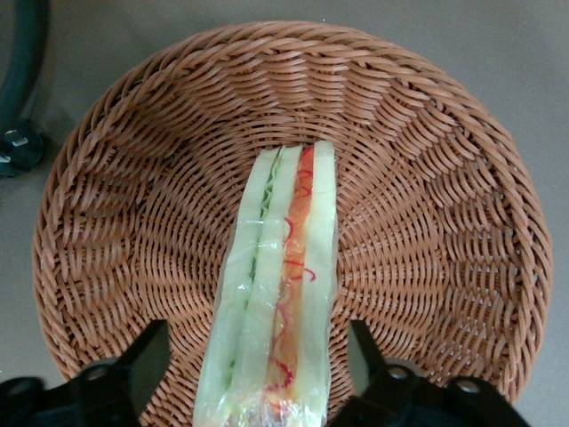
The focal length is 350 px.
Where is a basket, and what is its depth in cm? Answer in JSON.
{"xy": [427, 178], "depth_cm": 21.6}
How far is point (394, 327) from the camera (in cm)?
23.3
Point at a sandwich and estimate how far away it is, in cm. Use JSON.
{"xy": [280, 285], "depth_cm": 14.8}
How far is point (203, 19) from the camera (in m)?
0.224
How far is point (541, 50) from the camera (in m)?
0.216
